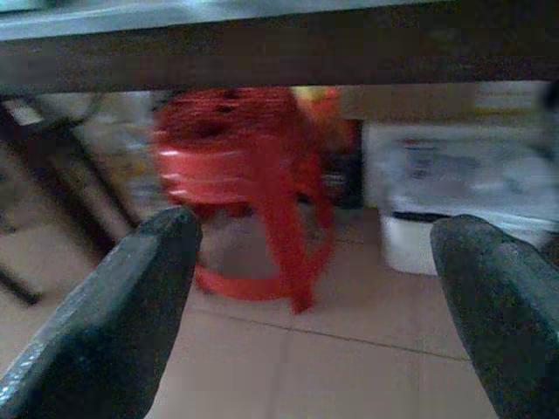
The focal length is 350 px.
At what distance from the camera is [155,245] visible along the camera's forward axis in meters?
0.073

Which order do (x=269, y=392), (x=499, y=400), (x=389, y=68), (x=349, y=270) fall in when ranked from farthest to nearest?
(x=349, y=270), (x=269, y=392), (x=389, y=68), (x=499, y=400)

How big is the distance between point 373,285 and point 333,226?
0.210 m

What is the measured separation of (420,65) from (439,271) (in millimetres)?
266

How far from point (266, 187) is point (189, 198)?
0.497 feet

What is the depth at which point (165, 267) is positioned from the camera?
75mm

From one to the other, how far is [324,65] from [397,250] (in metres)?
0.609

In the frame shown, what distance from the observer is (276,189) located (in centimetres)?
62.3

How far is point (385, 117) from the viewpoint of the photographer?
87.7 cm

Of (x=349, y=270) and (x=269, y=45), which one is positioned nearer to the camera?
(x=269, y=45)

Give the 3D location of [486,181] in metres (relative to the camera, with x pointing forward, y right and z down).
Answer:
(0.717, 0.420, -0.050)

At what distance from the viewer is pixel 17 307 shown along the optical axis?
1000mm

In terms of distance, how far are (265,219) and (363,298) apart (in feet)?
1.195

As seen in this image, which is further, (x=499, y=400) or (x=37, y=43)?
(x=37, y=43)

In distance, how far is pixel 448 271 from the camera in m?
0.092

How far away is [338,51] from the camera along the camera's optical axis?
1.020 feet

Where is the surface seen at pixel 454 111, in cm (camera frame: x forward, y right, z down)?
(84.5, 41.7, -22.6)

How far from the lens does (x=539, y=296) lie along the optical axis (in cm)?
6.1

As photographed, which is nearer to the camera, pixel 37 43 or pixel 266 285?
pixel 37 43

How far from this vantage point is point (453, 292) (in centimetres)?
9.0

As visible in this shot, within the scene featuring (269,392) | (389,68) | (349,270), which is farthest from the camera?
(349,270)

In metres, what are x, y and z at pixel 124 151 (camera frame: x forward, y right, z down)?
(0.921, -0.409, -0.142)

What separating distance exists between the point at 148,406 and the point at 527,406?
7.3 centimetres
